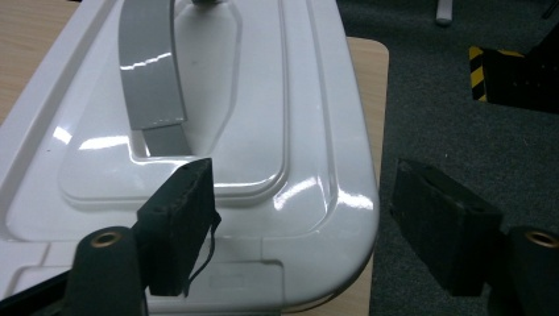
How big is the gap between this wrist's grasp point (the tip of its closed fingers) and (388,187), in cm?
90.0

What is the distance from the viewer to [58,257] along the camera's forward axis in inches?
4.48

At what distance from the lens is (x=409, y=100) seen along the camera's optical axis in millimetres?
1137

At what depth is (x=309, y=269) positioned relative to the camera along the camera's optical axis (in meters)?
0.101

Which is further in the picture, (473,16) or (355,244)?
(473,16)

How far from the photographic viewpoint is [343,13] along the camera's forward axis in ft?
4.905

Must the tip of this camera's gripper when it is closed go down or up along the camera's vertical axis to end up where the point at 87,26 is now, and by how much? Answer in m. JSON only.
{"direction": "up", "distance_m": 0.118}

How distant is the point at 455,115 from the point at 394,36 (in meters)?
0.523

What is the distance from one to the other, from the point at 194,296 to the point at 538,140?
52.75 inches

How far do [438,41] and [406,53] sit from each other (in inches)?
7.75

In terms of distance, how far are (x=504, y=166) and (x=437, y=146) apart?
0.729ft

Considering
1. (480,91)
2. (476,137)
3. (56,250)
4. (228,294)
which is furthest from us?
(480,91)

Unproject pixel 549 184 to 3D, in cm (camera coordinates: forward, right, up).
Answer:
(93.0, 88.2, -8.9)

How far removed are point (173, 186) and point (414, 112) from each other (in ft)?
3.866

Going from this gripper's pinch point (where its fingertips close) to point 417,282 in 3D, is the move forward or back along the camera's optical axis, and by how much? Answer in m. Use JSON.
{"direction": "forward", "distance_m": 0.656}

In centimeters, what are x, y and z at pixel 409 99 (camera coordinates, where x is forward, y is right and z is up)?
(114.0, 52.0, 23.3)

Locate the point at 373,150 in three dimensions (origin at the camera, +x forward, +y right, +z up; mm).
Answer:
(280, 93, 7)

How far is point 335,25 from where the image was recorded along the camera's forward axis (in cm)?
22.5

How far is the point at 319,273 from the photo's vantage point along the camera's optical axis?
10.5 centimetres

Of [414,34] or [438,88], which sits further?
[414,34]

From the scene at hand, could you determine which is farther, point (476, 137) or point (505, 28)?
point (505, 28)

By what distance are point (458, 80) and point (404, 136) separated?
1.359 feet

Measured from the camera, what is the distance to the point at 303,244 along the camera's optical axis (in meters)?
0.110

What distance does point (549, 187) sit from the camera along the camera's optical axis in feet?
3.041

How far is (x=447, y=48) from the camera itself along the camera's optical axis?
131.9 cm

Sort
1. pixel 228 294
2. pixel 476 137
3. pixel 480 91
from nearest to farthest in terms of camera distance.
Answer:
pixel 228 294, pixel 476 137, pixel 480 91

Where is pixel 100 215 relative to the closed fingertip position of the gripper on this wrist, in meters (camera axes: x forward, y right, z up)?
(0.049, -0.110, -0.026)
